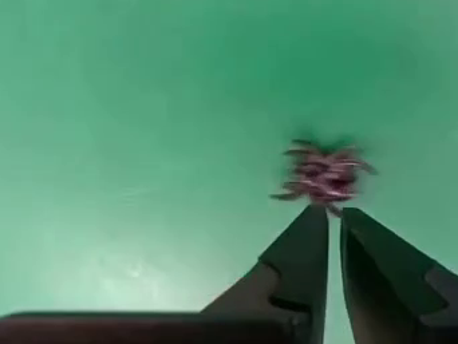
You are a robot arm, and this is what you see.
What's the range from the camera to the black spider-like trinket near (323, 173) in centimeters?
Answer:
14.8 cm
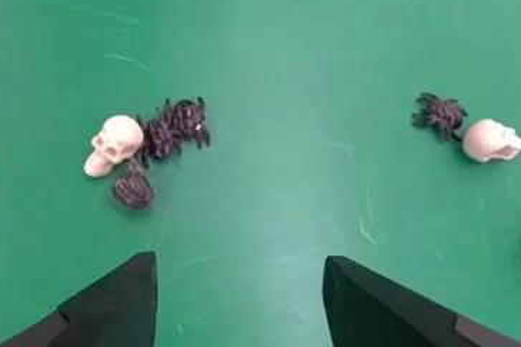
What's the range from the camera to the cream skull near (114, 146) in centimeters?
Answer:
22.9 cm
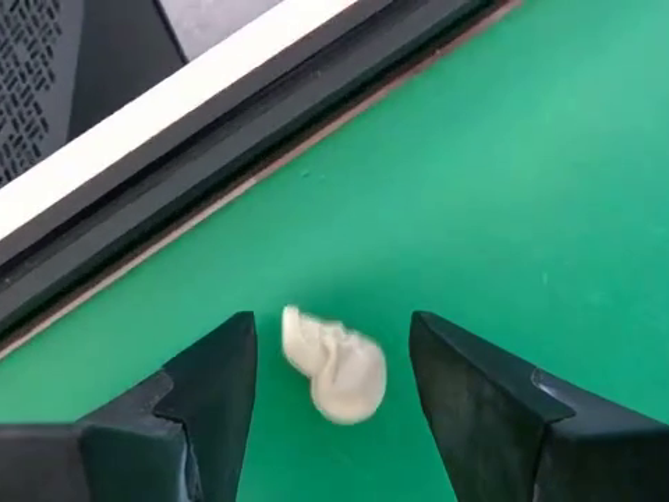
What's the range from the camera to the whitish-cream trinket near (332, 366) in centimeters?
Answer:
11.8 cm
